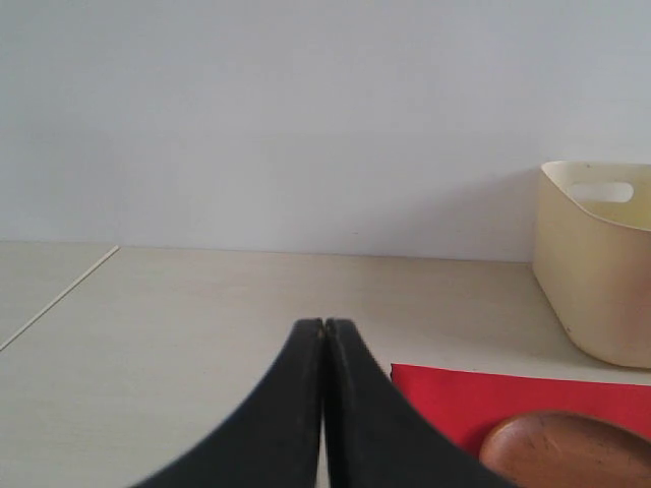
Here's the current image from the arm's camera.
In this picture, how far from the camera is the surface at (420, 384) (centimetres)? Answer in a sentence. I'd estimate 37.8 cm.
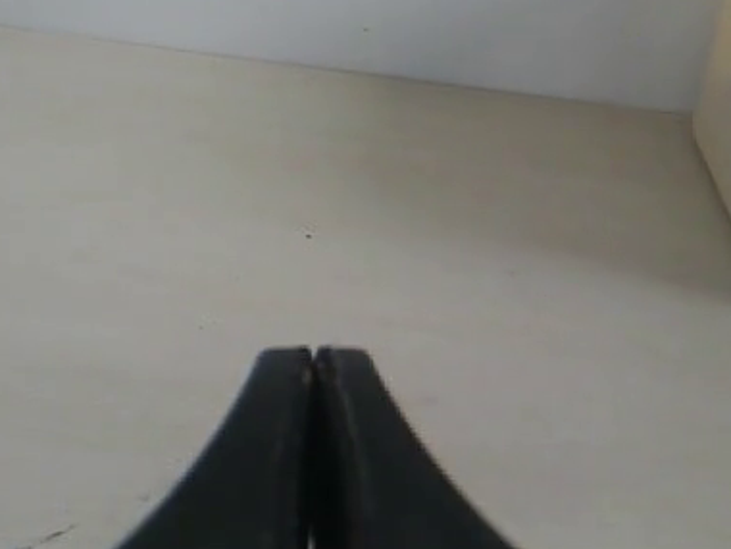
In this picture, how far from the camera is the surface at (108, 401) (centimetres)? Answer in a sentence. I'd estimate 38.5 cm.
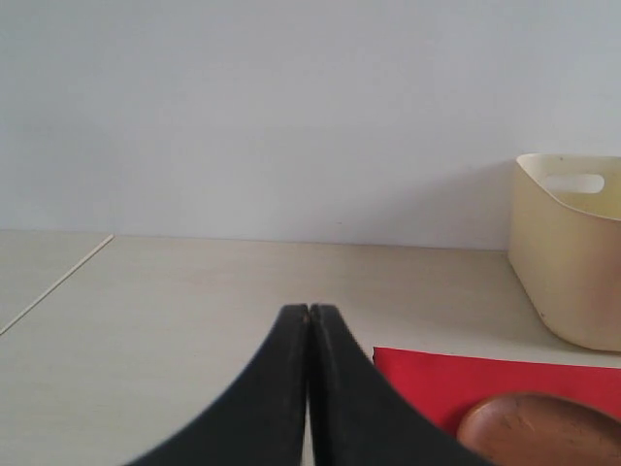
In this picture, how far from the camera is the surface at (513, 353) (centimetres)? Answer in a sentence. I'd estimate 40.5 cm.
